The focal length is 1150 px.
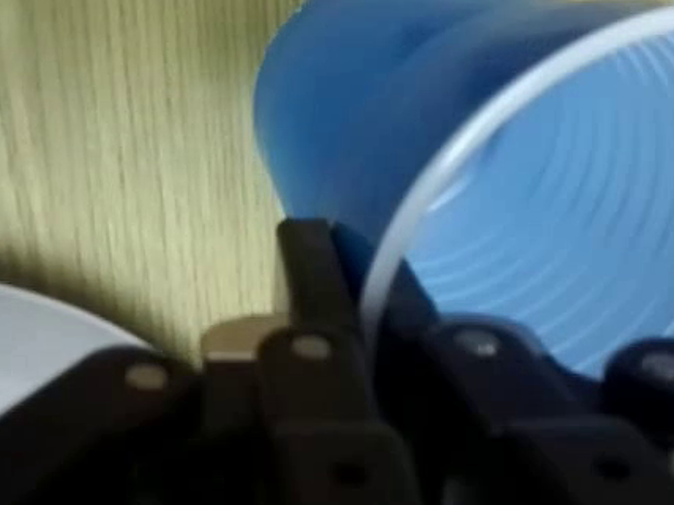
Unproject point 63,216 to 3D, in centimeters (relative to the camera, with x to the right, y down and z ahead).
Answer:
(-7.4, -0.9, 30.7)

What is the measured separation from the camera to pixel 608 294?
9.17 inches

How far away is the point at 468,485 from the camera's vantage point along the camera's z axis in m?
0.121

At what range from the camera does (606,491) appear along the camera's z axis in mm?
100

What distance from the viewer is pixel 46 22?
0.286 metres

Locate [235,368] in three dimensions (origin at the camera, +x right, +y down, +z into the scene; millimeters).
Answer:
(-11, 13, 130)

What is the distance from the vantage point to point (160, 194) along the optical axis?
313 mm

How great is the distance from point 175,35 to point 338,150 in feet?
0.422

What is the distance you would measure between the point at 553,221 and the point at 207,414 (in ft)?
0.457

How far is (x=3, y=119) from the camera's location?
0.956ft

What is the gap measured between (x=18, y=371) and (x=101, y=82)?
0.085m

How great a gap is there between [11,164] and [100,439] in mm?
203

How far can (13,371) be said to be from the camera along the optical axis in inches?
12.37

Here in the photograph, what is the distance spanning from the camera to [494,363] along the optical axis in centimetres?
12.9

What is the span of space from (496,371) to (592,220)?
120 mm

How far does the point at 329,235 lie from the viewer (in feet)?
0.539

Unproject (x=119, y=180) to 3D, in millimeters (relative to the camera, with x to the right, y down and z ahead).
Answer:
(-59, -19, 308)
